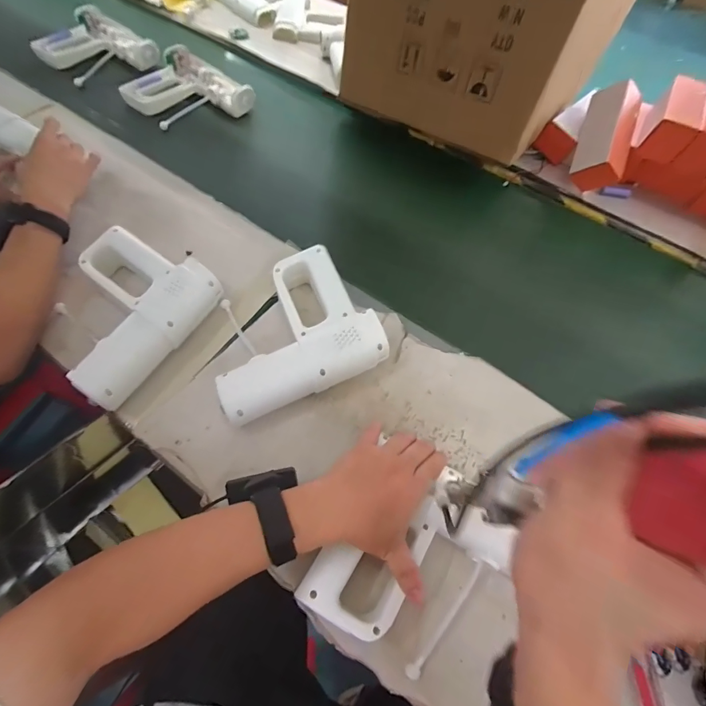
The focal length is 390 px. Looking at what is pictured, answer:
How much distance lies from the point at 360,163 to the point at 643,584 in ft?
2.564

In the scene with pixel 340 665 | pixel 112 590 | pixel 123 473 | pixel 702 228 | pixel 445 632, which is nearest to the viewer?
pixel 112 590

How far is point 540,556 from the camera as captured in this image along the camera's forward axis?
17.0 cm

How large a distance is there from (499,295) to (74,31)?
3.970 feet

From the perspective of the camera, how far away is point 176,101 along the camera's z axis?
0.811m

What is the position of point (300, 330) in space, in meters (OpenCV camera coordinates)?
(-0.067, -0.029, 0.491)

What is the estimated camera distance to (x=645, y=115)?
0.796m

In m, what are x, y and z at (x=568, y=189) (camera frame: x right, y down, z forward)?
(0.408, -0.312, 0.766)

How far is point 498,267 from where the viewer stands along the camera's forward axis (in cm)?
86.3

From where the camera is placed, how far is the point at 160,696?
46.7 cm

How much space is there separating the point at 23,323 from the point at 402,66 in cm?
71.7

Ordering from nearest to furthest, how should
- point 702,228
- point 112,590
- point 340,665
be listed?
1. point 112,590
2. point 702,228
3. point 340,665

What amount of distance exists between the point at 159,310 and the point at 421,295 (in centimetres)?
58.1

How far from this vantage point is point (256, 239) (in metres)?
0.673

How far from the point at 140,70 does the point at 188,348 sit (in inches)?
31.70

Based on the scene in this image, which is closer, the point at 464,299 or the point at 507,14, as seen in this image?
the point at 507,14

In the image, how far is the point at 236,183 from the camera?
0.824 meters

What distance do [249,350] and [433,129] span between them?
522mm

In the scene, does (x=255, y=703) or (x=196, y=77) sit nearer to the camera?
(x=255, y=703)

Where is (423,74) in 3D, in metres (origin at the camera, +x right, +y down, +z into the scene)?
(0.118, -0.474, 0.664)

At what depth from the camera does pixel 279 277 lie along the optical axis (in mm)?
520

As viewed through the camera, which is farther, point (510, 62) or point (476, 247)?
point (476, 247)

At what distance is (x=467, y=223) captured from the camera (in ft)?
2.776
